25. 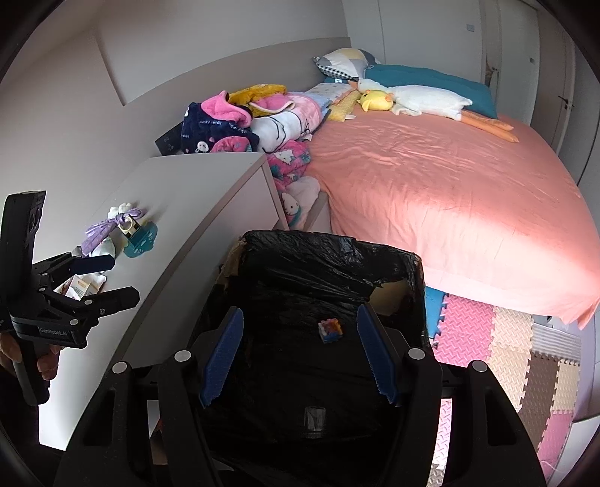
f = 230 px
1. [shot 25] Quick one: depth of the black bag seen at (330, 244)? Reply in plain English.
Approximately 38.5 cm.
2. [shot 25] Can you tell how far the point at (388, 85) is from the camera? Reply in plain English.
About 119.7 cm from the camera.
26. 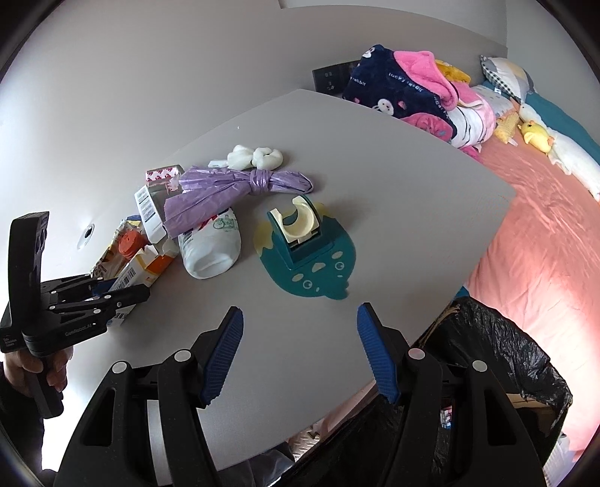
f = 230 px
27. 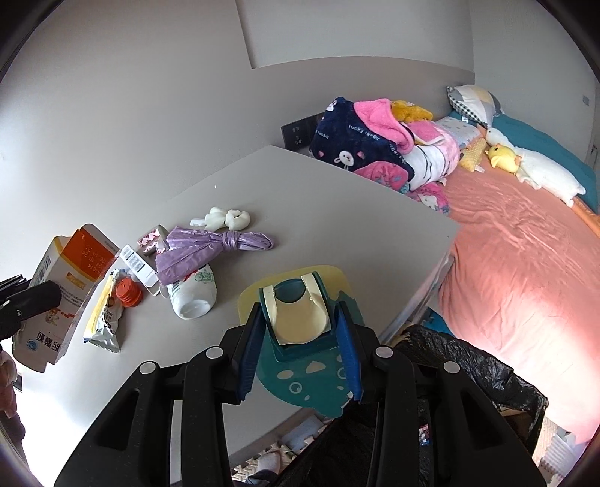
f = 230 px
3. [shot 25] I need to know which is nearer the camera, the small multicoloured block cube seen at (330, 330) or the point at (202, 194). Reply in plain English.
The point at (202, 194), by the look of it.
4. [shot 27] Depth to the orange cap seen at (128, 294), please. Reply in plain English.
26.1 cm from the camera.
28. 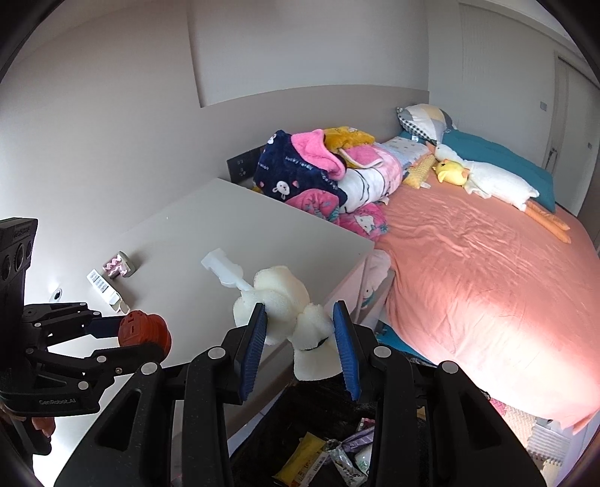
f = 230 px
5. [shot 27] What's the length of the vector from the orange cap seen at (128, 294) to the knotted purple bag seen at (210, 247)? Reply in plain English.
Estimated: 15.0 cm.
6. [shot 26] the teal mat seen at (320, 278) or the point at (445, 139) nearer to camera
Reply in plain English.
The teal mat seen at (320, 278) is in front.
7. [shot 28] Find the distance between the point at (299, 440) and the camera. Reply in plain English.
The camera is 36.3 cm from the point at (299, 440).
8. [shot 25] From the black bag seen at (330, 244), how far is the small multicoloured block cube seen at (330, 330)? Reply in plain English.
18.9 cm or so.
